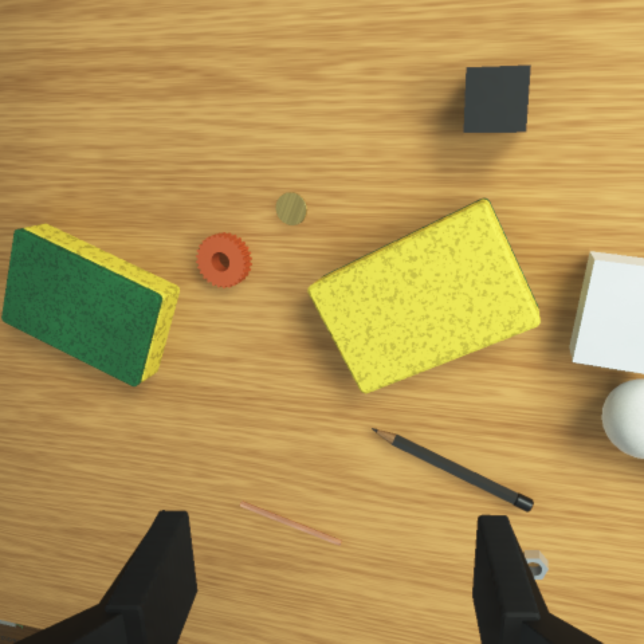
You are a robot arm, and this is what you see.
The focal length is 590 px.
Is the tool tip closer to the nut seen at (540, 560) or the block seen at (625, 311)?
block
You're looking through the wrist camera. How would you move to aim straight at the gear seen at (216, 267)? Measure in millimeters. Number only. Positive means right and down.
-93, -4
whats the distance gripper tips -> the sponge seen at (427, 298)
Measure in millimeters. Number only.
206
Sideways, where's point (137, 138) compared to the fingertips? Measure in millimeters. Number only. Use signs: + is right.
-142
